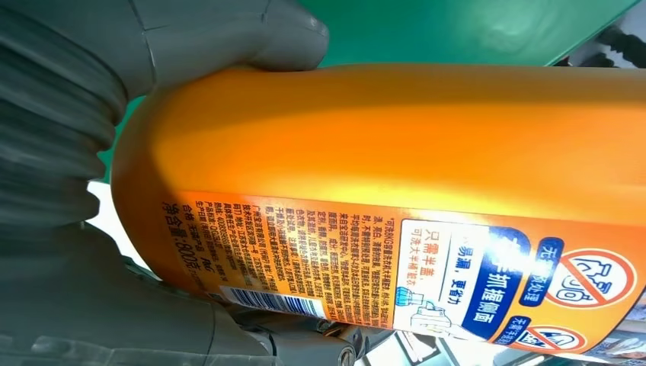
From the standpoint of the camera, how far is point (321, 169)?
73 millimetres

